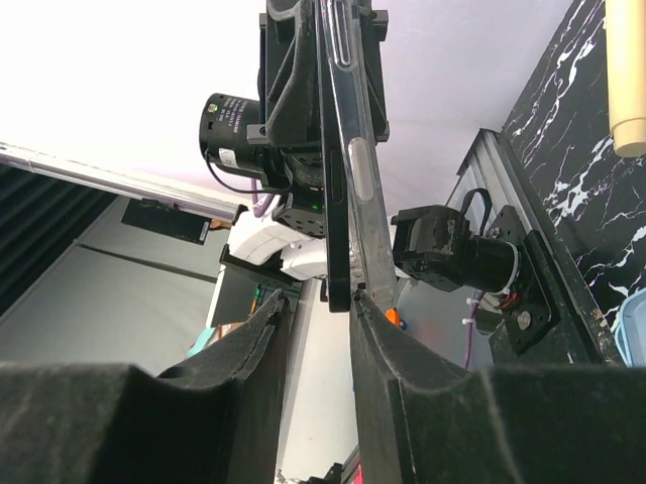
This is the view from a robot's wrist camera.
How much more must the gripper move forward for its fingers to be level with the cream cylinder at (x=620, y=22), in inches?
11.4
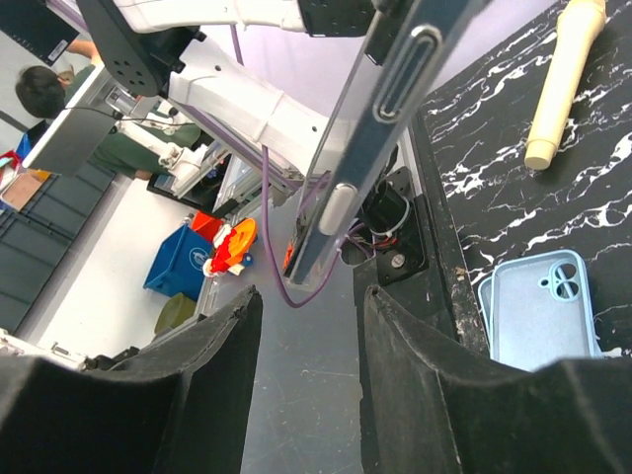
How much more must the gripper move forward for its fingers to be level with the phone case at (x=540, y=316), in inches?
3.1
